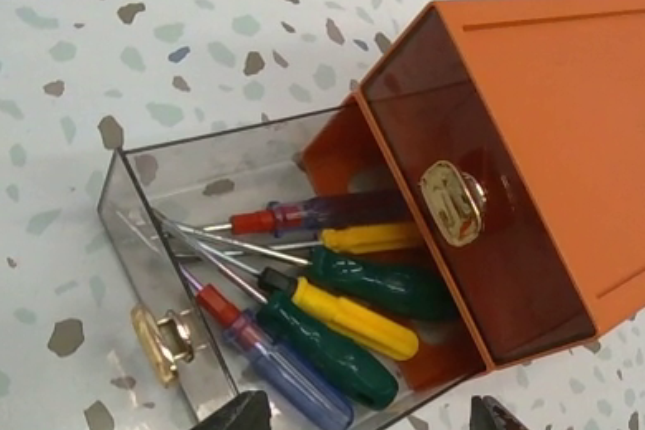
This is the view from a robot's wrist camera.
(1) What's the z-distance of the small screwdriver near (278, 363) from the camera? A rough figure will do.
Solution: It's 33 centimeters away.
(2) Is the orange box near (564, 138) within 4.7 centimeters of the gripper's line of approach? (Y/N)
Solution: N.
(3) How far are the gripper fingertips from the green handle near (344, 363)? A rough figure will do.
Solution: My estimate: 19 centimeters.
(4) Would the gripper still be short of the orange box near (564, 138) after advancing 7.8 centimeters in the direction it points? (Y/N)
Solution: Y.
(5) The gripper needs to line up with the small screwdriver near (278, 363); what side-to-side move does that take? A rough figure will do.
Solution: Probably 5 centimeters left.
